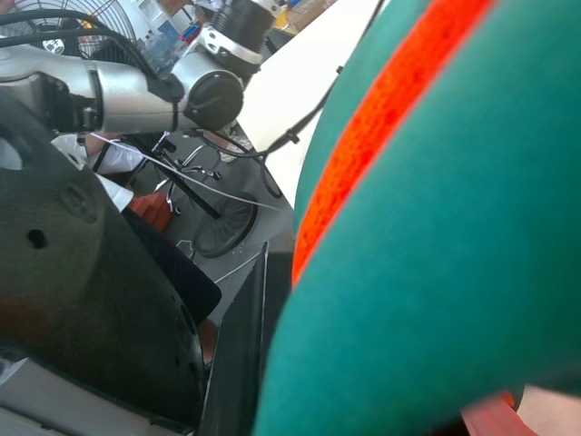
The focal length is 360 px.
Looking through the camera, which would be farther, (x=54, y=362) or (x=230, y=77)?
(x=230, y=77)

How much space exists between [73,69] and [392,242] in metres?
0.345

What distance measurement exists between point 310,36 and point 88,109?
0.578 meters

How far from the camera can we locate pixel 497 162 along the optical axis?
0.050 meters

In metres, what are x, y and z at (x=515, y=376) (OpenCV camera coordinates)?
(0.038, 0.026, 0.058)

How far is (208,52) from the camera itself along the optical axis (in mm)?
359

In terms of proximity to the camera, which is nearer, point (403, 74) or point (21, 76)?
point (403, 74)

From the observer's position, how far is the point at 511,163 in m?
0.049

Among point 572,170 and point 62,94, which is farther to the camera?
point 62,94

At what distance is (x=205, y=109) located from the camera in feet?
1.189

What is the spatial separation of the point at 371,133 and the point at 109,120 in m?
0.324

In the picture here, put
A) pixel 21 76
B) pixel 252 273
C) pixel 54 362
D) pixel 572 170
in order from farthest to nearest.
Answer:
pixel 21 76
pixel 54 362
pixel 252 273
pixel 572 170

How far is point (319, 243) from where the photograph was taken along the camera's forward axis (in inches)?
2.43

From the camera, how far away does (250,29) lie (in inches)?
13.77

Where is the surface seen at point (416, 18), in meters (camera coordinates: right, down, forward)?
(0.024, -0.036, 0.064)

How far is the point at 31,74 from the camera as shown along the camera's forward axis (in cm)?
27.8

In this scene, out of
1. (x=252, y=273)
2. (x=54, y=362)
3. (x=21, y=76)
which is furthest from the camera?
(x=21, y=76)

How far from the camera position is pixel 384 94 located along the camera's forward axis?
2.43 inches

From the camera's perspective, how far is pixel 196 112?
361mm

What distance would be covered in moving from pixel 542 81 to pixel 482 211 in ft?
0.062

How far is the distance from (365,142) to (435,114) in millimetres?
12

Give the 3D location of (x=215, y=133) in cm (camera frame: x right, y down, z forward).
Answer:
(-7.8, -9.5, 40.0)
